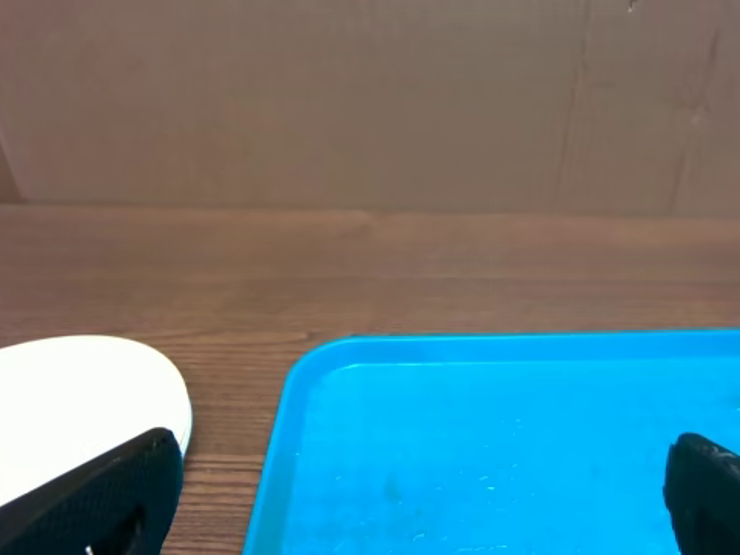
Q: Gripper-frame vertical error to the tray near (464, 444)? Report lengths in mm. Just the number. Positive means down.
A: 150
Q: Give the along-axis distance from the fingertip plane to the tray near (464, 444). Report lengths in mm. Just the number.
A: 156
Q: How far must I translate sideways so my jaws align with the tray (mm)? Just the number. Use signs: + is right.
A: 25
